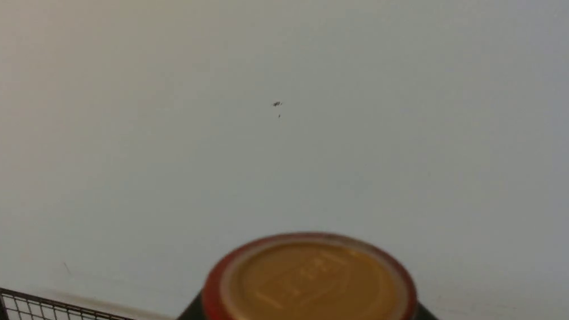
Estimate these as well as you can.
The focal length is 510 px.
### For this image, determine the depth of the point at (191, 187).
0.372 m.

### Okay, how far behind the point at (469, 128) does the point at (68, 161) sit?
0.126 m.

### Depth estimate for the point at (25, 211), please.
0.452 m.

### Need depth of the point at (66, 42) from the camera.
0.366 m.

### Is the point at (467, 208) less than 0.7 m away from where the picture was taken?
Yes.

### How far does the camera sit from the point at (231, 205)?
0.364 m.

